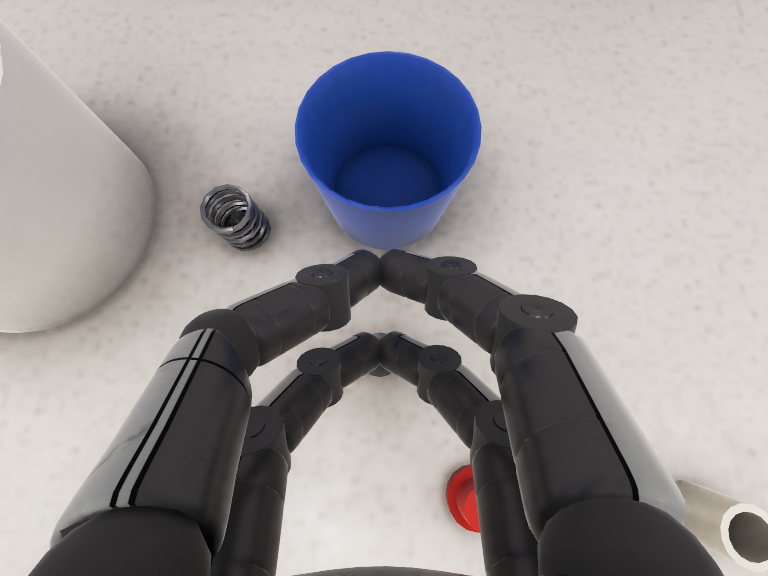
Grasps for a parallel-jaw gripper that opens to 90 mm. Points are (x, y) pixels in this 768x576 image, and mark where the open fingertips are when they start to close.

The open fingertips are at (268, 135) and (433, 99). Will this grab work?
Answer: No

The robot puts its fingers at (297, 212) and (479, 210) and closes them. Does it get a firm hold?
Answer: Yes

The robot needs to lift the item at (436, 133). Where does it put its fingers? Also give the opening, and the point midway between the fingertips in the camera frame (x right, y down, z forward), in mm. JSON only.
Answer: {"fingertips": [[311, 194], [463, 196]], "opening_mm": 90, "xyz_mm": [2, -55, 202]}

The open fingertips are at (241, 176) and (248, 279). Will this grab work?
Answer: Yes

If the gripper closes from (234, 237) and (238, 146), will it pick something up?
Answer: No

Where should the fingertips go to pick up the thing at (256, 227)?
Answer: [[210, 254], [276, 199]]

